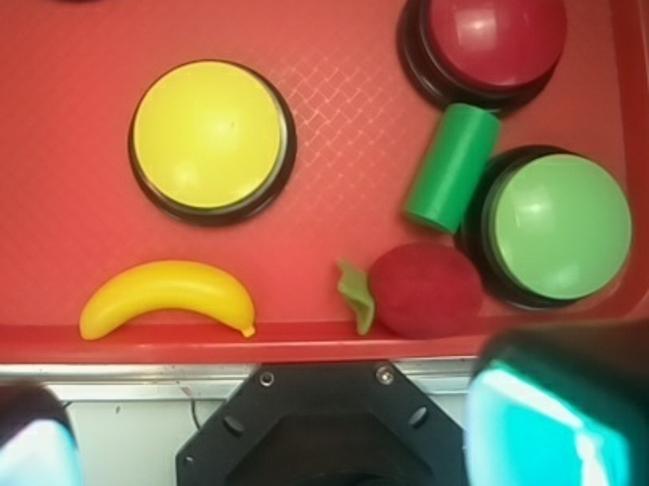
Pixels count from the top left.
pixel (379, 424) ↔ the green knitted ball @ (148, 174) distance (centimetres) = Not visible
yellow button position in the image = (211, 137)
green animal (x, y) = Not in this picture
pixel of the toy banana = (166, 297)
